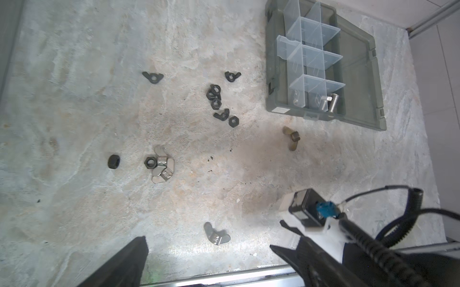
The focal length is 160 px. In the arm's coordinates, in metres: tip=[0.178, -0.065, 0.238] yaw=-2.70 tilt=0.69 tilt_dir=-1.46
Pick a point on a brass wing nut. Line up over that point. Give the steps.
Brass wing nut: pixel (286, 130)
Spot straight below the gripper: (190, 201)
Gap right in the image: about 0.230 m
Gap up in the image: about 0.151 m
Image right, in the arm's axes = (cos(yaw), sin(yaw)) = (cos(-2.70), sin(-2.70)) = (-0.904, -0.427)
Image up, in the arm's axes = (-sin(yaw), cos(yaw)) = (0.427, -0.904)
Move = gap right * image right + gap up * image up = 0.230 * (-0.904, -0.427) + 0.151 * (0.427, -0.904) = (-0.143, -0.235) m
Goal = tip + move = (0.178, -0.065) + (-0.143, -0.235) = (0.035, -0.300) m
Length of the move = sqrt((-0.143)^2 + (-0.235)^2) = 0.275 m
Lined up before moving (within 0.02 m)? 0.275 >= 0.02, so no
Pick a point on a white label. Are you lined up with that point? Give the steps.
White label: pixel (280, 110)
Spot straight below the gripper: (190, 201)
Gap right in the image: about 0.203 m
Gap up in the image: about 0.194 m
Image right, in the arm's axes = (cos(yaw), sin(yaw)) = (cos(-2.70), sin(-2.70)) = (-0.904, -0.427)
Image up, in the arm's axes = (-sin(yaw), cos(yaw)) = (0.427, -0.904)
Move = gap right * image right + gap up * image up = 0.203 * (-0.904, -0.427) + 0.194 * (0.427, -0.904) = (-0.101, -0.262) m
Goal = tip + move = (0.178, -0.065) + (-0.101, -0.262) = (0.077, -0.327) m
Length of the move = sqrt((-0.101)^2 + (-0.262)^2) = 0.281 m
Lined up (within 0.02 m)? 0.281 >= 0.02, so no
